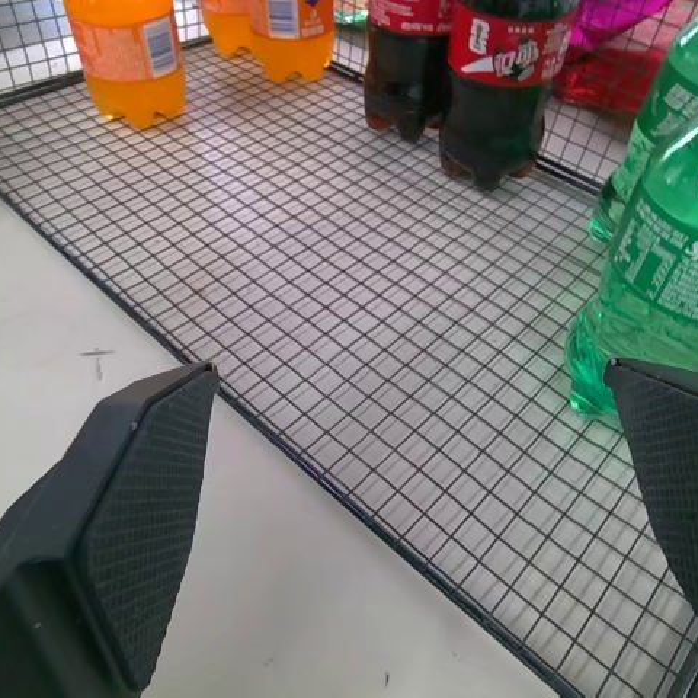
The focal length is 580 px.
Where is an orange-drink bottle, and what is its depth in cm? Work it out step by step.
Pixel: (125, 37)
Edge pixels: (83, 68), (180, 50)
Span in the image = sqrt((180 - 83)^2 + (68 - 50)^2) = 99 px
Physical span: about 5.9 cm
Distance from the camera = focal length * physical span / span in the image = 580 * 5.9 / 99 = 34.6 cm
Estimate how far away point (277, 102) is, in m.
0.412
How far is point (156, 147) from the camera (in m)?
0.365
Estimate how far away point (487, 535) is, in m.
0.207
